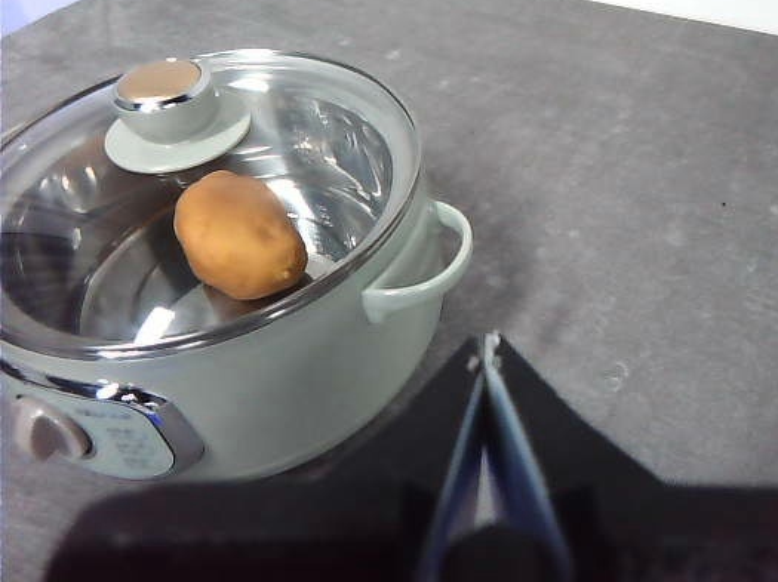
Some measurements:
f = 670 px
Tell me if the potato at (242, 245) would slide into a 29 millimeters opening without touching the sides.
nope
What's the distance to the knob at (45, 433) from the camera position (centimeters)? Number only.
29.7
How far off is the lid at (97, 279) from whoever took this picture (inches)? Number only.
16.5
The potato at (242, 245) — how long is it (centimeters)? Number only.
8.3
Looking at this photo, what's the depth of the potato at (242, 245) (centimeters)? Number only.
37.2
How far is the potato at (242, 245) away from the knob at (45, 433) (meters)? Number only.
0.126
